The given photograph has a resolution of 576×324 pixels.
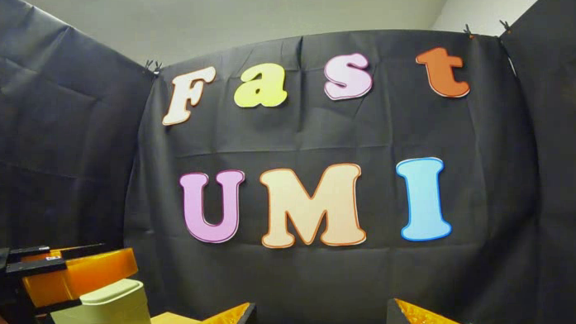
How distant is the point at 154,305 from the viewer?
0.957 meters

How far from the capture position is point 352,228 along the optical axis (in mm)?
827

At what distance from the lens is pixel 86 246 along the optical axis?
34.27 inches

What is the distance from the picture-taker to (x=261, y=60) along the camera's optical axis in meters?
1.235

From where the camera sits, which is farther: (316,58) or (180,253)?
(316,58)

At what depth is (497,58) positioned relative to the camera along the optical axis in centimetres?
88.8

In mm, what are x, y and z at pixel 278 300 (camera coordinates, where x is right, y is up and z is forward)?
(-44, -531, 820)

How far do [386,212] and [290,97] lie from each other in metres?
0.633

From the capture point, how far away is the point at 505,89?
834 mm

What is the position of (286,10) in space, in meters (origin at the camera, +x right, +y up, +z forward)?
(-0.053, 1.480, 1.984)

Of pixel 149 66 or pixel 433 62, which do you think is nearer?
pixel 433 62

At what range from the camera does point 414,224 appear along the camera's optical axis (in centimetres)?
77.0

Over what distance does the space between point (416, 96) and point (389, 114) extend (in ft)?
0.486

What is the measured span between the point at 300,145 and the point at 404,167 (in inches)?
14.95

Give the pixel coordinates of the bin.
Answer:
[111, 316]

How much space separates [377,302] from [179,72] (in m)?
1.571

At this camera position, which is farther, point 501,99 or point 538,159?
point 501,99

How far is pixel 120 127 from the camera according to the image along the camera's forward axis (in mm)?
1194
